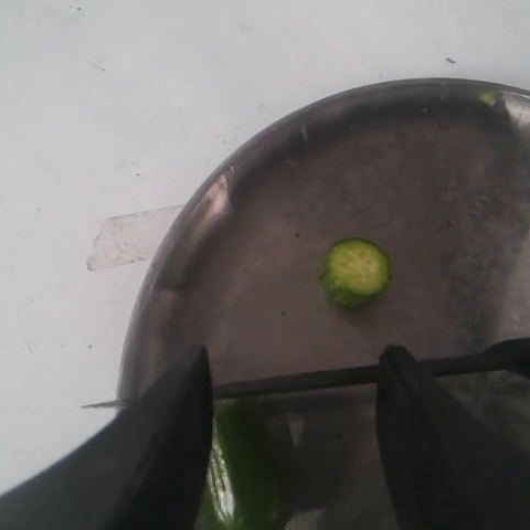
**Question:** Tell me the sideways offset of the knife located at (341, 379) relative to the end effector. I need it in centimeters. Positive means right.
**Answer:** 1.7

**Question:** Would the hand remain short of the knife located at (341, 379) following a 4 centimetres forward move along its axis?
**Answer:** yes

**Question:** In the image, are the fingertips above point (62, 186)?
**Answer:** no

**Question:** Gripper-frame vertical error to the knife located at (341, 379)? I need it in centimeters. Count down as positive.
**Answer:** 4.4

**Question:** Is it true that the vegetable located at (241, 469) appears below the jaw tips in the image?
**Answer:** yes

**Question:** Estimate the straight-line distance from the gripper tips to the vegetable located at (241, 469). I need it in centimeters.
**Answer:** 6.6

